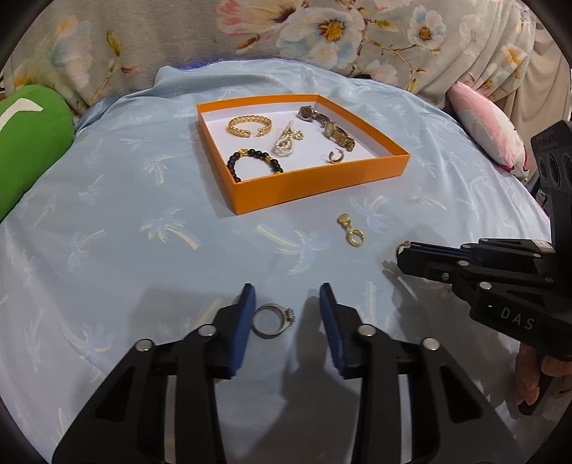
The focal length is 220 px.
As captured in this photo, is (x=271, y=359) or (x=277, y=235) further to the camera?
(x=277, y=235)

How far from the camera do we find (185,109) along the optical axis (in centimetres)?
30.2

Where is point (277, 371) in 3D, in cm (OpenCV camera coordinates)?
(-0.4, 7.4, 10.0)

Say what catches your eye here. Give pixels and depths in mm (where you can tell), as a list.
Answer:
- silver ring [273,320]
- pink cushion [490,129]
- orange tray [304,186]: 178 mm

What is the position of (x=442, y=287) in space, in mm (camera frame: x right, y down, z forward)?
(127, 45, 142)

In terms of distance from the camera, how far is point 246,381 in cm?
9.4

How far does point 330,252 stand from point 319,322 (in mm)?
53

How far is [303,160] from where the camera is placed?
23.1 cm

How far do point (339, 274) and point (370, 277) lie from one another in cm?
2.3

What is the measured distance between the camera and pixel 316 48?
1.244 ft

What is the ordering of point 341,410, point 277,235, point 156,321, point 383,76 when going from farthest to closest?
point 383,76 → point 277,235 → point 156,321 → point 341,410

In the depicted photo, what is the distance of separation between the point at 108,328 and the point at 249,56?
1.717ft

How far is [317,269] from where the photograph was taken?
145mm

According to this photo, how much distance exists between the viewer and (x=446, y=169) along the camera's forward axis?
28.0 centimetres

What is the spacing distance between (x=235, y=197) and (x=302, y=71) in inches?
14.54

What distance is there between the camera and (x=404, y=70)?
0.459m

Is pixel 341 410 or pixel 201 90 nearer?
pixel 341 410

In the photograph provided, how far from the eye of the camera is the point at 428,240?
0.573 feet
